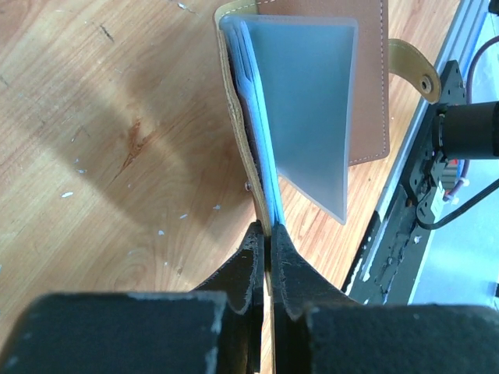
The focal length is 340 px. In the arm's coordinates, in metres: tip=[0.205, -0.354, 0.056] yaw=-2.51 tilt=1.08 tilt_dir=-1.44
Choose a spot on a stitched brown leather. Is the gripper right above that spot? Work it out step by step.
Stitched brown leather: pixel (369, 135)
Where the gripper would land: (209, 221)
Offset right in the image ≈ 0.061 m
Offset up in the image ≈ 0.047 m
Image right, in the arm's axes = (cos(yaw), sin(yaw)) = (cos(-2.51), sin(-2.51)) = (-0.807, -0.590)
Image up, in the arm's axes = (-sin(yaw), cos(yaw)) = (0.590, -0.807)
Move = offset right × image right + offset up × image up = 0.061 × (-0.807, -0.590) + 0.047 × (0.590, -0.807) = (-0.021, -0.074) m
Target = tip + move = (0.205, -0.354) + (-0.021, -0.074) = (0.184, -0.428) m
Distance to move = √((-0.021)² + (-0.074)²) = 0.077 m
Lined up (within 0.02 m)? 0.077 ≥ 0.02, so no
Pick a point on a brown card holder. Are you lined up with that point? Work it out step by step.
Brown card holder: pixel (369, 97)
Where the gripper would land: (209, 221)
Offset right in the image ≈ 0.049 m
Offset up in the image ≈ 0.064 m
Image right, in the arm's axes = (cos(yaw), sin(yaw)) = (cos(-2.51), sin(-2.51)) = (-0.807, -0.590)
Image up, in the arm's axes = (-sin(yaw), cos(yaw)) = (0.590, -0.807)
Move = offset right × image right + offset up × image up = 0.049 × (-0.807, -0.590) + 0.064 × (0.590, -0.807) = (-0.002, -0.081) m
Target = tip + move = (0.205, -0.354) + (-0.002, -0.081) = (0.203, -0.435) m
Distance to move = √((-0.002)² + (-0.081)²) = 0.081 m
Lined up (within 0.02 m)? 0.081 ≥ 0.02, so no
